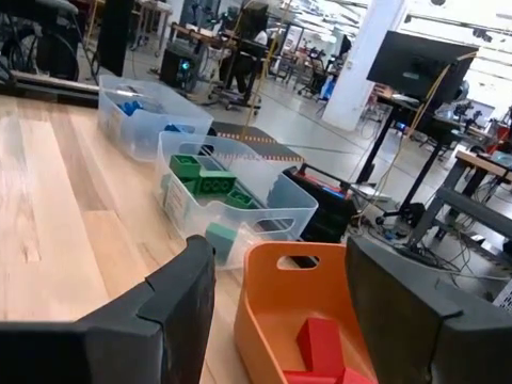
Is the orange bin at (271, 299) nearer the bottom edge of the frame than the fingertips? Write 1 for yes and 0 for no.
1

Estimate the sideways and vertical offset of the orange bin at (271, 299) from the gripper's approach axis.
1.4 centimeters right, 14.7 centimeters down

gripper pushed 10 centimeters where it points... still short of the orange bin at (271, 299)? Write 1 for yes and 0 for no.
1

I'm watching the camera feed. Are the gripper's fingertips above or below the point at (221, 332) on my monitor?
above

